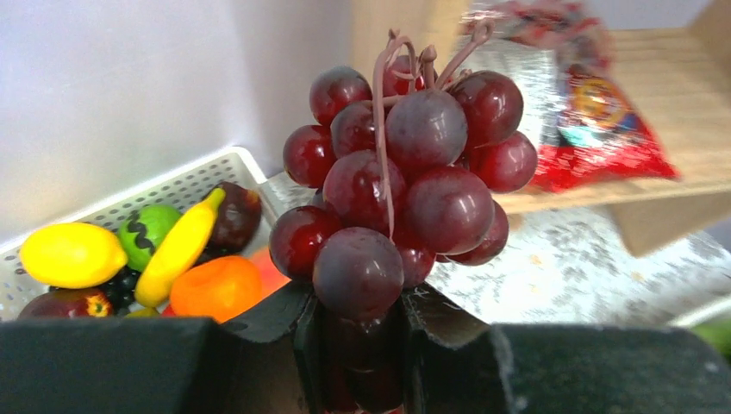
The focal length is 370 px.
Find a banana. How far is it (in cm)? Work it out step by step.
Position in the image: (178, 252)
Opposite edges: (140, 303), (222, 190)
Span in the image = √((222 - 140)² + (303 - 190)²) = 140 px
Actual span ≈ 14.3 cm
Depth = focal length × actual span / span in the image = 370 × 14.3 / 140 = 37.8 cm
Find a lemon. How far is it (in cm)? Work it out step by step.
Position in the image: (71, 254)
Opposite edges: (73, 222), (73, 288)
Span in the image = 288 - 222 = 66 px
Actual span ≈ 6.3 cm
Depth = focal length × actual span / span in the image = 370 × 6.3 / 66 = 35.3 cm
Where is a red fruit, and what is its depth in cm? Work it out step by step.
Position in the image: (308, 146)
Opposite edges: (307, 126), (311, 187)
Span in the image = √((311 - 307)² + (187 - 126)²) = 61 px
Actual span ≈ 1.9 cm
Depth = focal length × actual span / span in the image = 370 × 1.9 / 61 = 11.5 cm
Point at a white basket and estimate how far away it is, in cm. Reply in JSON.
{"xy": [178, 189], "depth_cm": 44.5}
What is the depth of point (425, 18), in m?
0.137
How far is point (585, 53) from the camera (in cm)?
27.8
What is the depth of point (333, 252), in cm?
8.2
